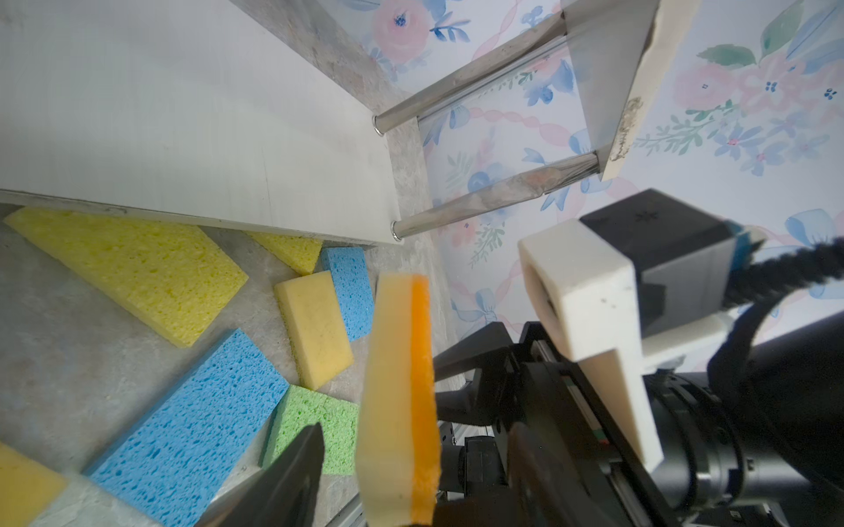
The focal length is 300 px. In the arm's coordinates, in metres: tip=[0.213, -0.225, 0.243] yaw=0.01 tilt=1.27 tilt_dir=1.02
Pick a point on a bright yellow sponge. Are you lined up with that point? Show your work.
Bright yellow sponge: at (136, 269)
Going straight down, the gripper lands at: (132, 434)
Gap right in the picture ~ -0.033 m
Gap up in the picture ~ 0.098 m
Picture right, in the arm's axes = (cos(yaw), sin(yaw)) = (cos(0.01), sin(0.01)) = (1.000, 0.010)
Picture up, in the arm's axes = (-sin(yaw), cos(yaw)) = (-0.010, 1.000)
Move = gap right * picture right + gap up * picture up = -0.033 * (1.000, 0.010) + 0.098 * (-0.010, 1.000) = (-0.034, 0.098) m
Target = tip + move = (0.213, -0.225) + (-0.034, 0.098) = (0.179, -0.127) m
Distance to move = sqrt((-0.034)**2 + 0.098**2) = 0.104 m
Lined up (within 0.02 m)? 0.104 >= 0.02, so no
